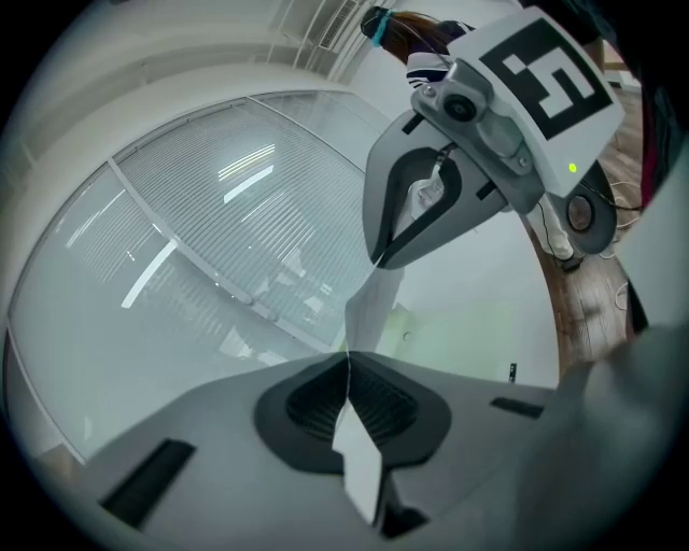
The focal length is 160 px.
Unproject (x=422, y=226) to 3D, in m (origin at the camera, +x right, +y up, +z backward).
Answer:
(0.056, 0.034, -0.110)

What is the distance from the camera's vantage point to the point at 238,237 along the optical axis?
525mm

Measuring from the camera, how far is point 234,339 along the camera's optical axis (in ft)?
1.392

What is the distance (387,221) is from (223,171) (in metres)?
0.830

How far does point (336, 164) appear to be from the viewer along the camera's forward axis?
2.956 ft

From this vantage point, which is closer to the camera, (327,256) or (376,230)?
(376,230)

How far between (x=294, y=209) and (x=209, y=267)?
41.3 centimetres

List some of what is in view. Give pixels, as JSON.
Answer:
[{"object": "sheet", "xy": [370, 306]}]

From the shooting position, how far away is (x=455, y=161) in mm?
81

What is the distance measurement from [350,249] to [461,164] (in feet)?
2.197

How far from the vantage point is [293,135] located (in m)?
0.815

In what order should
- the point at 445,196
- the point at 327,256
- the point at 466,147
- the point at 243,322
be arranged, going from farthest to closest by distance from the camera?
1. the point at 327,256
2. the point at 243,322
3. the point at 445,196
4. the point at 466,147

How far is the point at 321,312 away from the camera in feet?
1.940

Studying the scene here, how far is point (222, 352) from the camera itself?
393mm

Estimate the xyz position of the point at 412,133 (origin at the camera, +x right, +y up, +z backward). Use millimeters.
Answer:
(44, 92, -83)

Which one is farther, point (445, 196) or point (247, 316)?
point (247, 316)

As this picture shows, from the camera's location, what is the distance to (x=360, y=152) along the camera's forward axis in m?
1.071

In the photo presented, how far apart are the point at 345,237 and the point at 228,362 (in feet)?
2.193
